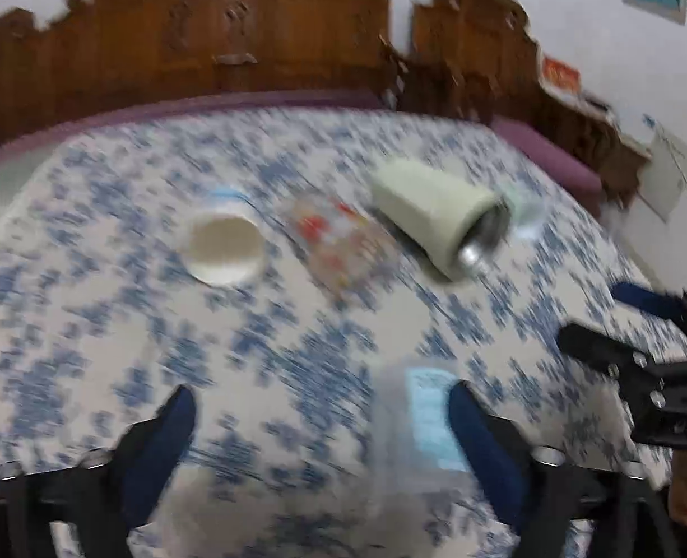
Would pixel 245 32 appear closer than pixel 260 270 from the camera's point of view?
No

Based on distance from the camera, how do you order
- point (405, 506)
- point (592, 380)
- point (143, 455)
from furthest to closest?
point (592, 380) → point (405, 506) → point (143, 455)

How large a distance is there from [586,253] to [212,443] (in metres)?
0.521

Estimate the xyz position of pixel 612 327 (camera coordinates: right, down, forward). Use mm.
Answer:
(320, 53, 313)

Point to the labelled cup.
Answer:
(427, 428)

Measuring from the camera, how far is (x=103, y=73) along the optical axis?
907 millimetres

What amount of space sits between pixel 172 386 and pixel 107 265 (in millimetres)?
161

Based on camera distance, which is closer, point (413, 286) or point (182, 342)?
point (182, 342)

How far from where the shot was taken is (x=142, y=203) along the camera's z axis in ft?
1.188

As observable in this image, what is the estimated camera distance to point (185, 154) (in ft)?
1.529

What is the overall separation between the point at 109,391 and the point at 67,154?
0.549 metres

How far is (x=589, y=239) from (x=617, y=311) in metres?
0.164

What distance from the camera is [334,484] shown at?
180 mm

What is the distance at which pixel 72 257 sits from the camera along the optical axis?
0.925 ft

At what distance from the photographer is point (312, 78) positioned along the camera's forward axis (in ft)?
3.803

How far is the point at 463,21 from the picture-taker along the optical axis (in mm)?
1129

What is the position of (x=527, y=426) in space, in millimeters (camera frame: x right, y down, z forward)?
(143, 111, 220)

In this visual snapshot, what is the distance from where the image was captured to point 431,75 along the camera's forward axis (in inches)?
33.66
